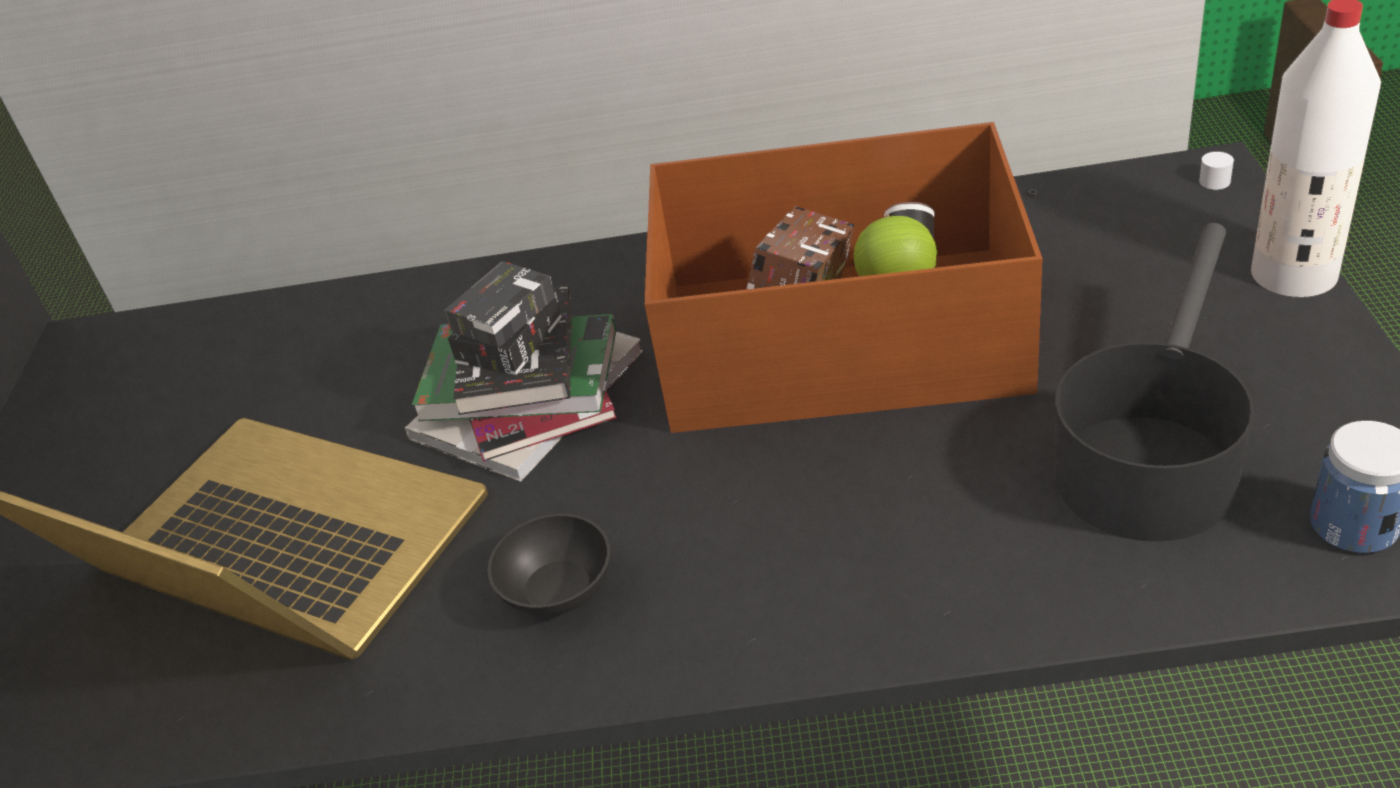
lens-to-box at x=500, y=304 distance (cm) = 137
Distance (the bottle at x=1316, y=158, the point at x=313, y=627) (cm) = 105
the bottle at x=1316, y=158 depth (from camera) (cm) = 132
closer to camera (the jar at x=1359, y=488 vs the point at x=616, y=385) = jar at x=1359, y=488
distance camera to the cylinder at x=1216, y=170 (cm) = 158
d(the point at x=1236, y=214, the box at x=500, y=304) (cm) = 86
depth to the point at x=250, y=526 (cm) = 136
